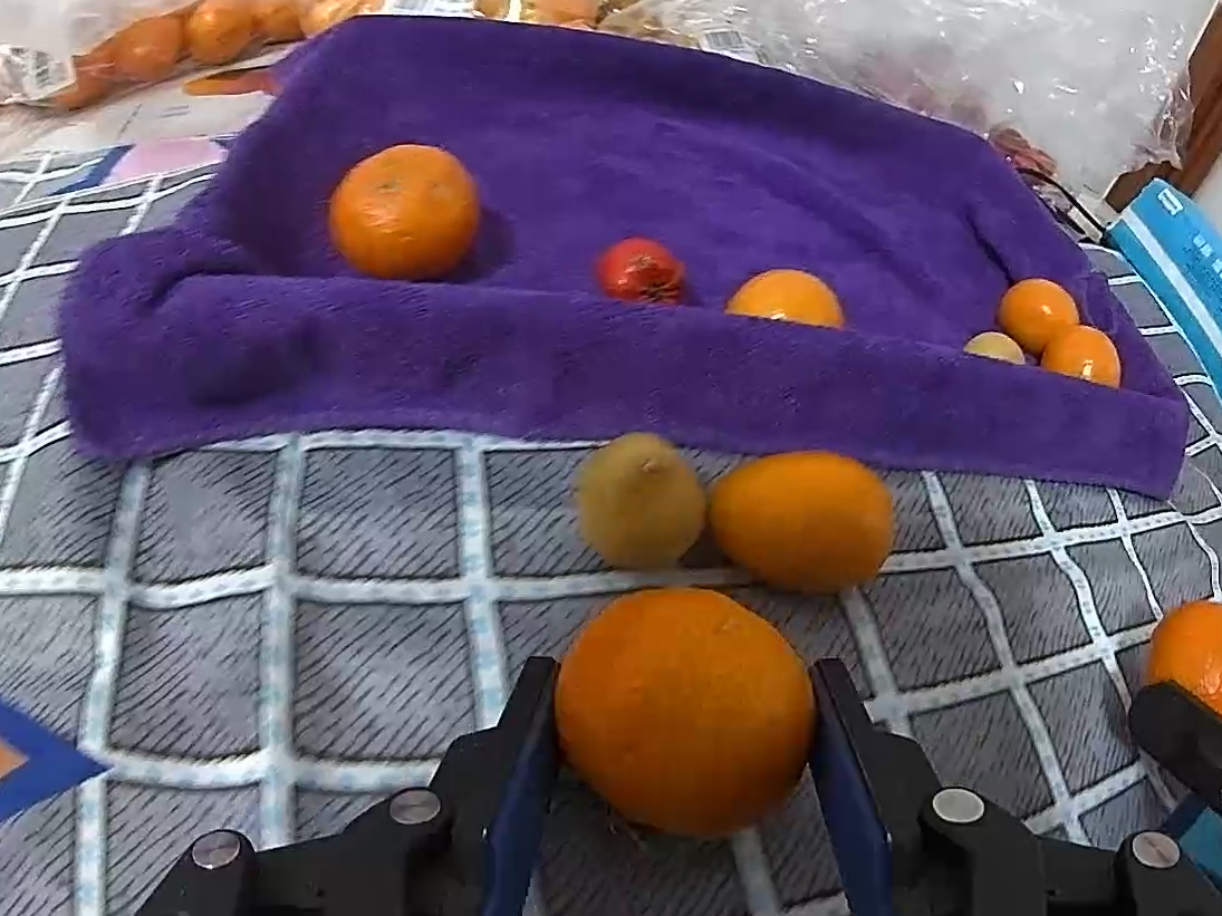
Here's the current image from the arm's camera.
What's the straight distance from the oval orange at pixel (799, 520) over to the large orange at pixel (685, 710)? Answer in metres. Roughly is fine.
0.06m.
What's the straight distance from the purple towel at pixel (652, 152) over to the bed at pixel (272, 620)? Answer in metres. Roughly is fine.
0.23m.
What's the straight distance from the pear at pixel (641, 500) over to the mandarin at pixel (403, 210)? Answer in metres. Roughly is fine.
0.10m.
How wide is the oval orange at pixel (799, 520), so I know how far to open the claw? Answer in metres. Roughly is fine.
0.04m.
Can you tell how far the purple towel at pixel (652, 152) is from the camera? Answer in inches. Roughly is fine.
10in.
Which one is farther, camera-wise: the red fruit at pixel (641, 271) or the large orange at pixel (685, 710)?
The red fruit.
